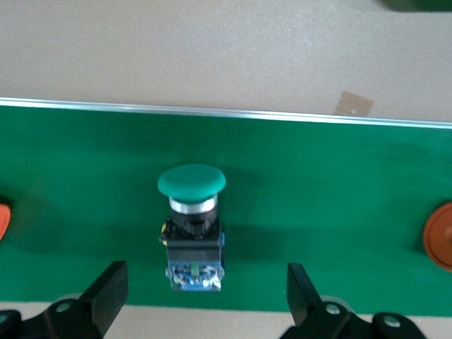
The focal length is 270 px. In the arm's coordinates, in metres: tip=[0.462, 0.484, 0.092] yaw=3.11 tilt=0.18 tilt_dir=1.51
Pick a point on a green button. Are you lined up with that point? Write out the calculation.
Green button: pixel (191, 226)
Going straight down, the gripper lands at: (210, 265)
Offset right in the picture ≈ -0.011 m
Offset up in the picture ≈ 0.026 m
Picture right, in the arm's axes = (cos(yaw), sin(yaw)) = (cos(3.11), sin(3.11)) = (-1.000, 0.032)
Picture up, in the arm's axes = (-sin(yaw), cos(yaw)) = (-0.032, -1.000)
Move = offset right · picture right + offset up · picture up = -0.011 · (-1.000, 0.032) + 0.026 · (-0.032, -1.000) = (0.010, -0.026) m
New position = tip + move = (0.462, 0.484) + (0.010, -0.026) = (0.472, 0.458) m
Length of the move = √(0.010² + (-0.026)²) = 0.028 m
Lined up (within 0.02 m)? 0.028 ≥ 0.02, so no
